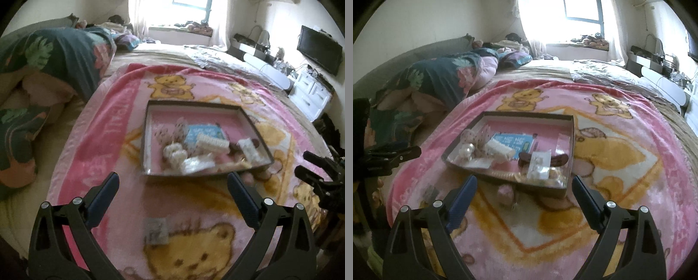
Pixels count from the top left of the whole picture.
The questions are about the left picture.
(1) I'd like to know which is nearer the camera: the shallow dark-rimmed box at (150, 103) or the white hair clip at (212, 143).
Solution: The white hair clip.
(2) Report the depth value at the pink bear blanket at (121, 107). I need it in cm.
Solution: 38.3 cm.
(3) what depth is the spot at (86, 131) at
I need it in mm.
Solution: 301 mm.
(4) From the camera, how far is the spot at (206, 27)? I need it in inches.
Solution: 78.4 in.
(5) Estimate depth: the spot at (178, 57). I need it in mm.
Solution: 893 mm.
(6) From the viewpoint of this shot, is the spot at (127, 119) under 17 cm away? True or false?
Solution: False.
